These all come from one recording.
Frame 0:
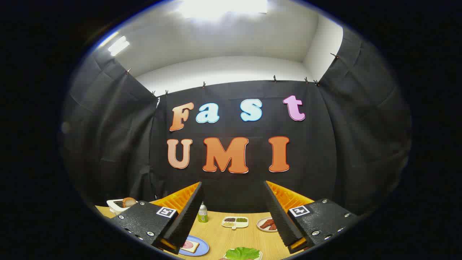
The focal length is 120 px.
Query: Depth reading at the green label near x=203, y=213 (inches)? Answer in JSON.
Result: {"value_in": 19.9}
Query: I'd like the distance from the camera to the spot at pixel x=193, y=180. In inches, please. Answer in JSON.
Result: {"value_in": 34.8}
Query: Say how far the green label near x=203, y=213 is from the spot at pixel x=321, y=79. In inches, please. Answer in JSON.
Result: {"value_in": 68.6}
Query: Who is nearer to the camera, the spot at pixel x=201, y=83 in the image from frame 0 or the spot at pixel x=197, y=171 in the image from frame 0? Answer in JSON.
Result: {"value": "spot at pixel x=197, y=171 in the image from frame 0"}
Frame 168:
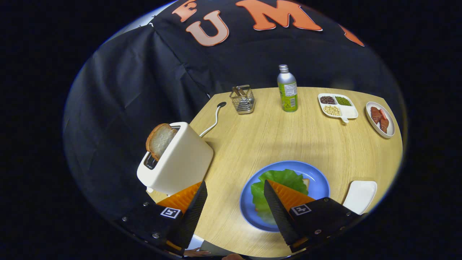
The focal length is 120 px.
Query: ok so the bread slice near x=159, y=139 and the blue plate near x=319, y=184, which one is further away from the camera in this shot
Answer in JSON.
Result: {"value": "bread slice"}
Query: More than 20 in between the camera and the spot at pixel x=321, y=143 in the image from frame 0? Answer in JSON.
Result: {"value": true}
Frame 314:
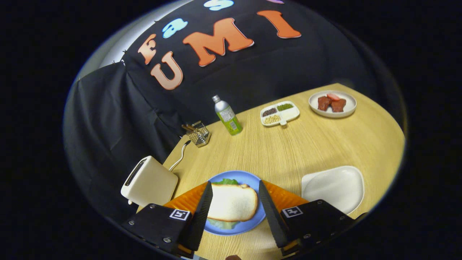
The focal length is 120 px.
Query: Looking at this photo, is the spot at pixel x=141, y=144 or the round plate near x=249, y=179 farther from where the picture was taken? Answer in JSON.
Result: {"value": "spot at pixel x=141, y=144"}
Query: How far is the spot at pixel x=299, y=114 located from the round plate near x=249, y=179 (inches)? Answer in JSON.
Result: {"value_in": 12.3}
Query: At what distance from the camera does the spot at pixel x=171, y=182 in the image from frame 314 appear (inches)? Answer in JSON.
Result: {"value_in": 14.2}
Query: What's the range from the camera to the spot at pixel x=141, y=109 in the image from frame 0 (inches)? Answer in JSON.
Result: {"value_in": 41.7}
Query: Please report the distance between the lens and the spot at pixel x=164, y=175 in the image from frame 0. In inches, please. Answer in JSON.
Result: {"value_in": 38.1}
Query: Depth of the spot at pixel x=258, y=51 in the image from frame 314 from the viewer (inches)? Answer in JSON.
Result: {"value_in": 18.2}
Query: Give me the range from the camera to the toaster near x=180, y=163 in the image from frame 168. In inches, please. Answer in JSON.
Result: {"value_in": 10.5}
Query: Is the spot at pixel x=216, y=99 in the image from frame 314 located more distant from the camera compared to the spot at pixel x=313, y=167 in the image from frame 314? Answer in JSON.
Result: {"value": true}
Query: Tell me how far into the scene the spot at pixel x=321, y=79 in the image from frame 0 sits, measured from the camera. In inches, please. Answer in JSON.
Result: {"value_in": 36.3}
